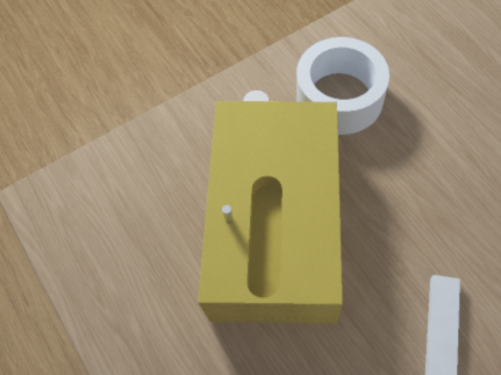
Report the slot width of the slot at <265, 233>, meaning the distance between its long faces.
1.2 inches
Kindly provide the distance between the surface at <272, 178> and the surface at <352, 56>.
8.2 inches
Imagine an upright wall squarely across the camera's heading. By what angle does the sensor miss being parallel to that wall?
63°
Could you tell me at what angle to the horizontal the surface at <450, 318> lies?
0°
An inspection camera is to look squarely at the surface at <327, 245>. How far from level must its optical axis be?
90°
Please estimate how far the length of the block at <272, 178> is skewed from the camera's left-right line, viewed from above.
87°
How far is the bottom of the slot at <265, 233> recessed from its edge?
0.8 inches
